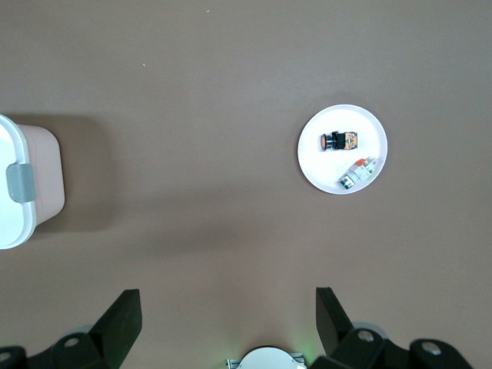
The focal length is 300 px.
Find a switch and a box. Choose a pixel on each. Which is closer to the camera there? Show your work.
Switch: at (336, 141), depth ≈ 60.4 cm
Box: at (22, 182), depth ≈ 49.1 cm
Depths: 49.1 < 60.4
Answer: box
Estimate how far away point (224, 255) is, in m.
0.674
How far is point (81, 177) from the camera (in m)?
0.648
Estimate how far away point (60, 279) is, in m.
0.690
